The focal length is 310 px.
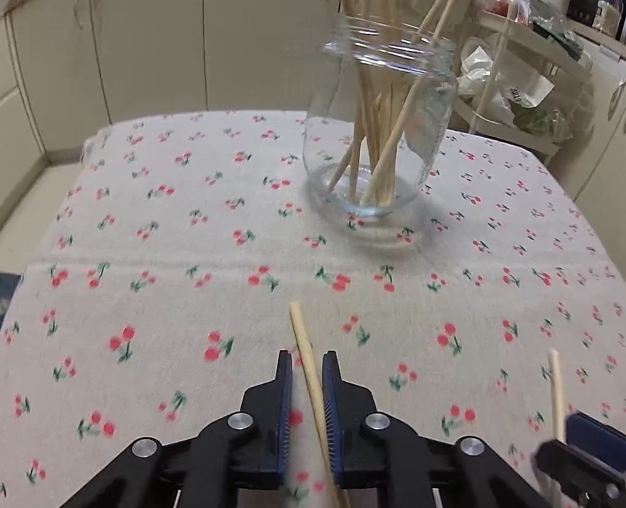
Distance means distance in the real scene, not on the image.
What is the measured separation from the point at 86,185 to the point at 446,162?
1.047 ft

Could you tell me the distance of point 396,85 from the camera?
0.455ft

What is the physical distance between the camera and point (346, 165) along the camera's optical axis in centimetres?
18.9

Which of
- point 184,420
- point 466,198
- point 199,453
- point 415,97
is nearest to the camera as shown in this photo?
point 199,453

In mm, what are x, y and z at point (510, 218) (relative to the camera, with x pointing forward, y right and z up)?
(232, 173, 35)

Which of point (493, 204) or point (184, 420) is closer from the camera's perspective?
point (184, 420)

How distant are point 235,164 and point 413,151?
13.1cm

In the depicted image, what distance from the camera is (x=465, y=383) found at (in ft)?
0.44

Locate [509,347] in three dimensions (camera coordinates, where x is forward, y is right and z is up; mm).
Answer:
(150, 116, -51)

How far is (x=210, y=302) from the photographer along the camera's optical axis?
148 millimetres

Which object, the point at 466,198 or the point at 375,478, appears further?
the point at 466,198

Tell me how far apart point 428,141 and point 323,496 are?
0.610ft

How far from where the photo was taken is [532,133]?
2.237 feet

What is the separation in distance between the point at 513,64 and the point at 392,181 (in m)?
0.75

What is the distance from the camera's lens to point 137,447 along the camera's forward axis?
0.06 meters

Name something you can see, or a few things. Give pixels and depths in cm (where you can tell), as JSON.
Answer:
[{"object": "cherry-print desk", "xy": [162, 236], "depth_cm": 17.2}, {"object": "glass jar", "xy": [381, 120]}, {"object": "chopstick", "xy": [313, 378], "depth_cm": 12.8}]

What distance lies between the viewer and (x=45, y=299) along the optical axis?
5.06 inches

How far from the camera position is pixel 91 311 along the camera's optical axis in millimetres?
131
